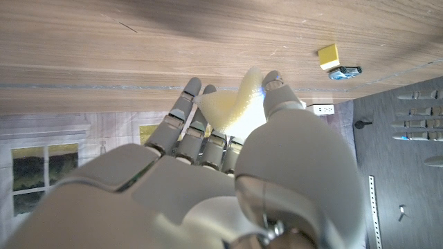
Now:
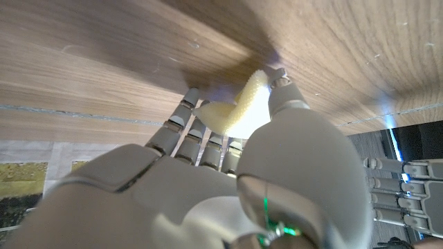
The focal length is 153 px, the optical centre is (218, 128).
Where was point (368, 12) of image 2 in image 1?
out of view
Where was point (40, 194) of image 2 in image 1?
[178, 140]
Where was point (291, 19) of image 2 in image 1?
[356, 14]
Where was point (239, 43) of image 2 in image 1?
[324, 30]
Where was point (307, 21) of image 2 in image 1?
[367, 12]
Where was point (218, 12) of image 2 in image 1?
[316, 22]
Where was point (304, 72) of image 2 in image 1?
[368, 34]
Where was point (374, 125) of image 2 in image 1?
out of view
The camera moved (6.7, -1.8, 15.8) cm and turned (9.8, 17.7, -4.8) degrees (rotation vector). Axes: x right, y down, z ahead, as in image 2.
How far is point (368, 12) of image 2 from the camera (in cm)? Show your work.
Same point in image 1: out of view, so can't triangulate
Depth by eye ≈ 9.4 cm
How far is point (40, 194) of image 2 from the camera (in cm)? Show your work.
Same point in image 1: (178, 140)
Lens distortion: small, but non-square pixels can throw off triangulation
Depth by eye ≈ 34.2 cm
